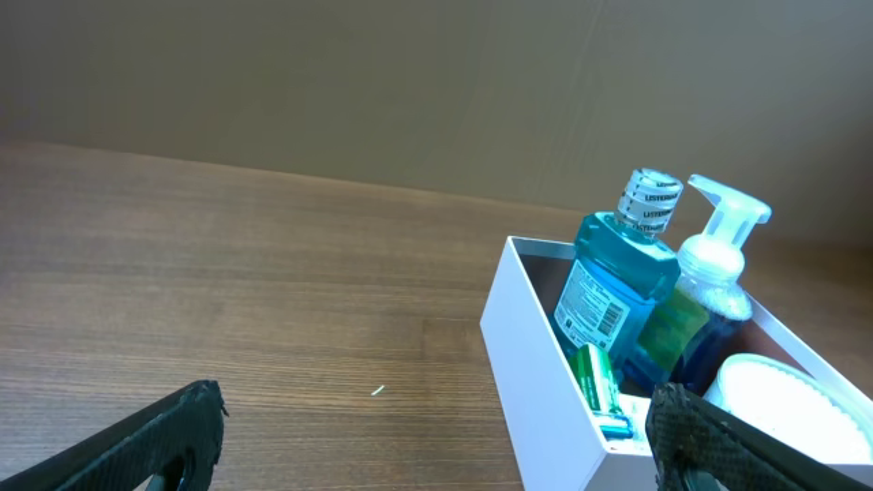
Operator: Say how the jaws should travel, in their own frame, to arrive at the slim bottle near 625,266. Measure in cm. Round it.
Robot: right: 12 cm, down: 7 cm and forward: 18 cm
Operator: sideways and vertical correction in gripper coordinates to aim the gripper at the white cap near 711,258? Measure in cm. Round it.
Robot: right: 19 cm and down: 7 cm
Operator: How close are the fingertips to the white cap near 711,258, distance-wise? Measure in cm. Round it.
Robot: 29 cm
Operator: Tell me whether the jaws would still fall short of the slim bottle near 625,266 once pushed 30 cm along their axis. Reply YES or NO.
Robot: NO
